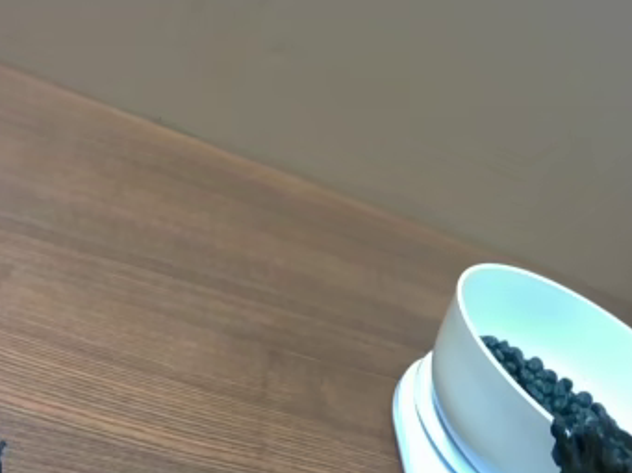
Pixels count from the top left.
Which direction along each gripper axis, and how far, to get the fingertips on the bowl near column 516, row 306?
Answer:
right 14.5 centimeters, then down 14.2 centimeters, then forward 26.1 centimeters
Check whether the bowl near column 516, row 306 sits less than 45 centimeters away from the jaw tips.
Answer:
yep
